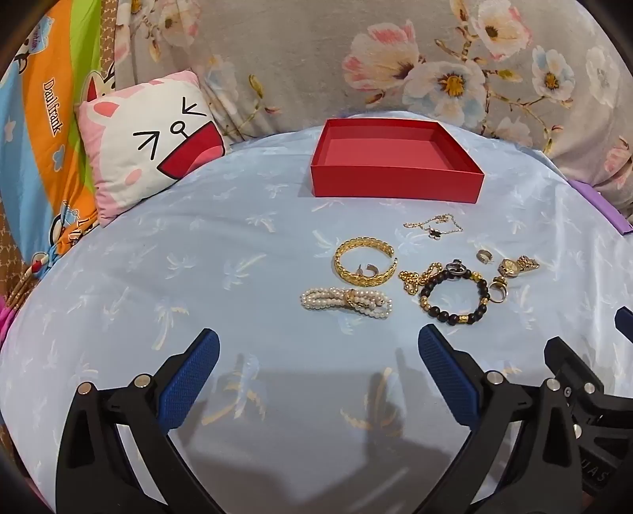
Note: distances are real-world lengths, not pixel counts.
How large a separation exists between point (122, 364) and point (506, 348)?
306 millimetres

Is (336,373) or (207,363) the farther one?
(336,373)

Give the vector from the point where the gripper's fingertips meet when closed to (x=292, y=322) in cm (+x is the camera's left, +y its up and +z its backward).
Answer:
(1.8, -1.4, -4.4)

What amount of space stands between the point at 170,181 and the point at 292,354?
1.563ft

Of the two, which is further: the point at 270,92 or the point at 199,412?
the point at 270,92

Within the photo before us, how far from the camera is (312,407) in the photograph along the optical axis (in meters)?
0.124

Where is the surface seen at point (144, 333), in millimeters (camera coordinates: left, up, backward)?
(152, -68, -167)

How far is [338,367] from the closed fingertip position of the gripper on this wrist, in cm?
4.1

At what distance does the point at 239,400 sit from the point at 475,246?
25.9cm

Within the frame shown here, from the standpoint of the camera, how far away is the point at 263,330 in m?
0.170

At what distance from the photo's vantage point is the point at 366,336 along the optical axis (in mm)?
159

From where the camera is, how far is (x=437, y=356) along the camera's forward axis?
0.088 m

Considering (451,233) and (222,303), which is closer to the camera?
(222,303)

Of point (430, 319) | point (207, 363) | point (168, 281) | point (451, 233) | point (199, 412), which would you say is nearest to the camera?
point (207, 363)

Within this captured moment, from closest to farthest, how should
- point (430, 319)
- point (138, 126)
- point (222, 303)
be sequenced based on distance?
point (430, 319), point (222, 303), point (138, 126)

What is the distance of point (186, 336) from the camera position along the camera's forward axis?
16.6 cm

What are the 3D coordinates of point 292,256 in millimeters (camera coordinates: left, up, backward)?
(23, 1, -234)

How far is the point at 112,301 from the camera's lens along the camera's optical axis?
198 millimetres

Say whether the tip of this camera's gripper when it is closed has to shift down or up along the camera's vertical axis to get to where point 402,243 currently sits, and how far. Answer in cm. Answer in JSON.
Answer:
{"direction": "up", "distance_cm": 4.8}

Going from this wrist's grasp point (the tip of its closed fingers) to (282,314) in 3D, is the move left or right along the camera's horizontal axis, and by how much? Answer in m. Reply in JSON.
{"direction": "left", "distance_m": 0.026}

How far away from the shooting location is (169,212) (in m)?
0.348

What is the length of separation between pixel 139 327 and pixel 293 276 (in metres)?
0.154

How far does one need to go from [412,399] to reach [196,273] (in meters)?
0.220

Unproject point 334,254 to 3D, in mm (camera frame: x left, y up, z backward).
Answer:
(-17, 2, -232)

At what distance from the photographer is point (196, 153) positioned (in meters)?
0.465

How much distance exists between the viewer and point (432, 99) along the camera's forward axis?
17.45 inches

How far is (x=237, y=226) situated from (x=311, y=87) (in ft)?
1.395
